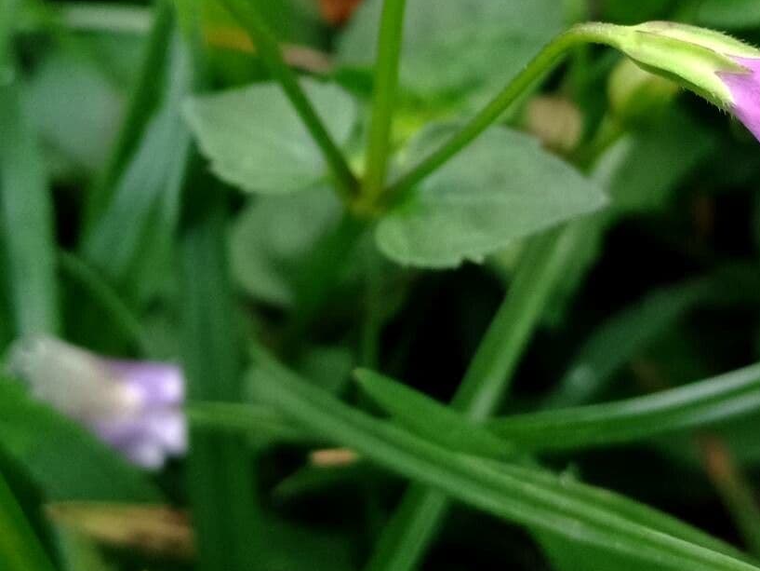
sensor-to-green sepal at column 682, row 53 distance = 9 cm
